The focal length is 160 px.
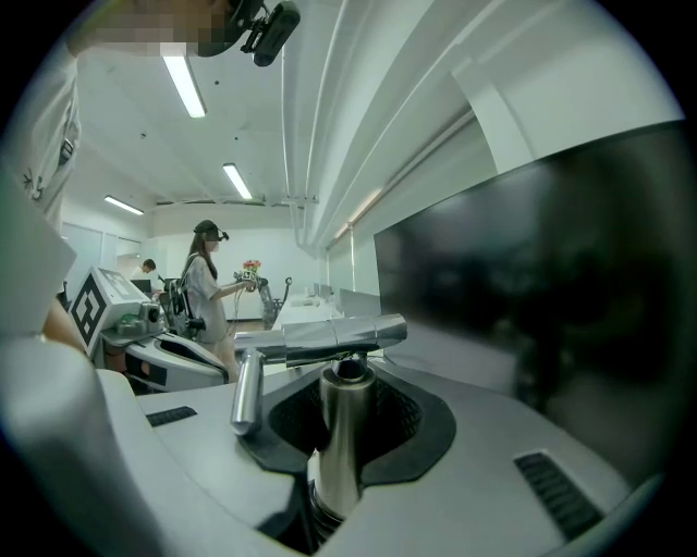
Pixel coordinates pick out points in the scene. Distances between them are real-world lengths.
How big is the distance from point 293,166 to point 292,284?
117.30 inches

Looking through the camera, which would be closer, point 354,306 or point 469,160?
point 469,160

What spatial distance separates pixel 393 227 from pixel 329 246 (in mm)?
3135

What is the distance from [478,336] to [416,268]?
6.22 inches

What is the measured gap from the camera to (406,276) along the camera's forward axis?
1.067ft

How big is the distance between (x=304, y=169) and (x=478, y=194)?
2.70 meters

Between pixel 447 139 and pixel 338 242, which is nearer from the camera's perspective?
pixel 447 139

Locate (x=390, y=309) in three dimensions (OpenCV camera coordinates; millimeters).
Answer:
(101, 80, 397)

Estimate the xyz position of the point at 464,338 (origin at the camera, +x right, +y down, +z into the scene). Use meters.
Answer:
(0.167, 0.090, 0.204)

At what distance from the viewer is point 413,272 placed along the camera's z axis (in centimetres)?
30.6

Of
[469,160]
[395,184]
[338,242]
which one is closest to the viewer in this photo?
[469,160]

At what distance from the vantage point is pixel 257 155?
7.234 feet

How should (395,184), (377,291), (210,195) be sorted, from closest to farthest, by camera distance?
(395,184) < (377,291) < (210,195)

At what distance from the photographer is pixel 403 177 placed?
0.95 metres

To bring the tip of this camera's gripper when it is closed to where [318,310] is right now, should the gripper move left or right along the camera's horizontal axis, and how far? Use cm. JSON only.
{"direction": "left", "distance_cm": 33.0}

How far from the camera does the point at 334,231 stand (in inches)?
99.10

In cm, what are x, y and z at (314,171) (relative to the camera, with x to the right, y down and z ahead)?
(-30.5, -91.1, 125.3)

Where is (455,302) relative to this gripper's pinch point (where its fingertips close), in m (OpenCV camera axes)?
(0.164, -0.015, 0.112)

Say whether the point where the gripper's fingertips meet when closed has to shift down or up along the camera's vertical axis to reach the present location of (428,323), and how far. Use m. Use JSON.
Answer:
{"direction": "down", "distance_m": 0.031}

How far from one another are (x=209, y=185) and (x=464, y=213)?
15.433 ft

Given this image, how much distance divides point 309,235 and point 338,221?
4.979 ft

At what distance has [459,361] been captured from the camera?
21.1 centimetres

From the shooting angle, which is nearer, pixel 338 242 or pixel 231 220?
pixel 338 242

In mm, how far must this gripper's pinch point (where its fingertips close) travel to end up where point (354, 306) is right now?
1011

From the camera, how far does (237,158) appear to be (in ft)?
7.25

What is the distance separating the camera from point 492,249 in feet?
0.52

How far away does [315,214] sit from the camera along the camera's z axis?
2.52 metres
